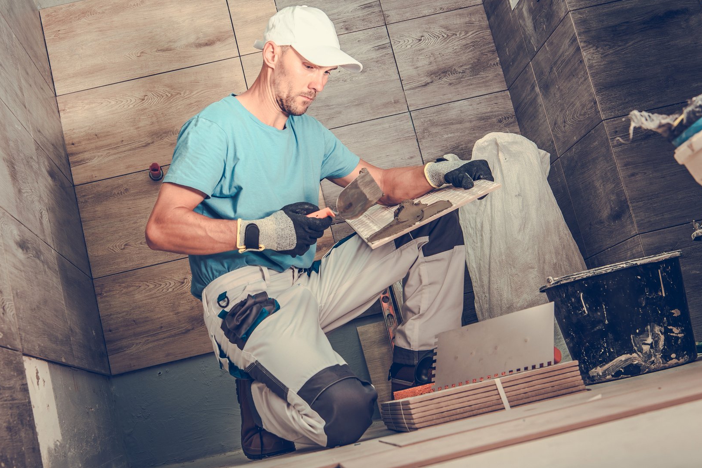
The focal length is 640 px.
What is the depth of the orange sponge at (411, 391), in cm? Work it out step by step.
Opposite edges: (393, 396), (433, 387)
Physical size ≈ 12.4 cm
Apparent size = √((433 - 393)² + (396 - 387)²) = 41 px
Distance from the camera = focal length · physical size / apparent size = 640 · 12.4 / 41 = 193.6 cm
